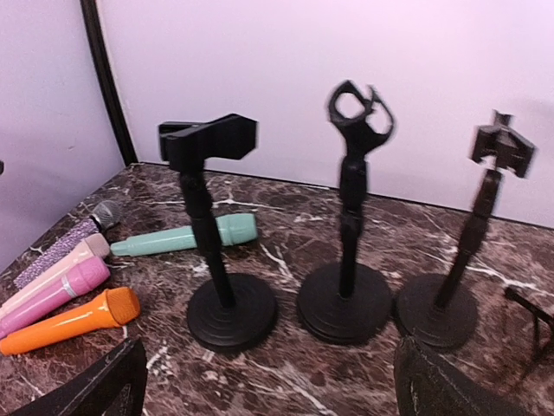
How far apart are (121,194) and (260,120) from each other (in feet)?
1.108

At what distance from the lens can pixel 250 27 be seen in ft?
1.446

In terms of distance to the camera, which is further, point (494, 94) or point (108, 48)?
point (108, 48)

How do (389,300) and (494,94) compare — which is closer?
(389,300)

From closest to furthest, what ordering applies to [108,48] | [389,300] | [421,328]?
[421,328] → [389,300] → [108,48]

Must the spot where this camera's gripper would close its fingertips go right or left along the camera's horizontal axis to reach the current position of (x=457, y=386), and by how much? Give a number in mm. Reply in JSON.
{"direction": "right", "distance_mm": 49}

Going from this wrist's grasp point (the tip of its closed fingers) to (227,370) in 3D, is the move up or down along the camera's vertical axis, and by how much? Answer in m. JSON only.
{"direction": "down", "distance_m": 0.117}

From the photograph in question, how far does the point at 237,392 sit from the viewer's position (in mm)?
257

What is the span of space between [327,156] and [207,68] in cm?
28.5

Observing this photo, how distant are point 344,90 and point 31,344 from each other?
18.06 inches

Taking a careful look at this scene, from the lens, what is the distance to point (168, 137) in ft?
0.644

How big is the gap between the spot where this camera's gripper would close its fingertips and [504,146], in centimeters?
19.8

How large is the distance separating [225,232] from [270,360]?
188mm

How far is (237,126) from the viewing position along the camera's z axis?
22.5 centimetres

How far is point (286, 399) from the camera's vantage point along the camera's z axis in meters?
0.248

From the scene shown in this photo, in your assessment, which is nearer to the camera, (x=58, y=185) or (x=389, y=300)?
(x=389, y=300)

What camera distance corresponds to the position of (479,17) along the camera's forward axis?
28.4cm

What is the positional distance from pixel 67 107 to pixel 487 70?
2.711ft

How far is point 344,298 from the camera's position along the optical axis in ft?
1.040

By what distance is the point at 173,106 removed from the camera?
60.8cm

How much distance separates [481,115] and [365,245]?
27.8 cm

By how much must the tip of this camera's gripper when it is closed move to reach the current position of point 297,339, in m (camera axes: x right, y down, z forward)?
(0.031, 0.090, 0.209)

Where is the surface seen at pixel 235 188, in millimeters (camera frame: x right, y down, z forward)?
(-65, -39, 563)

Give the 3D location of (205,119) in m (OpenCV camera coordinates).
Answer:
(-0.133, -0.187, 0.593)

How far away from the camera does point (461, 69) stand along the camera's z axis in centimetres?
34.1

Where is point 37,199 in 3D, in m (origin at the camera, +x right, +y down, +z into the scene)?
(-0.517, -0.020, 0.524)

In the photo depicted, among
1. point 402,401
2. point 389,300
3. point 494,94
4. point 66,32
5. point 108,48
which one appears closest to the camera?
point 402,401
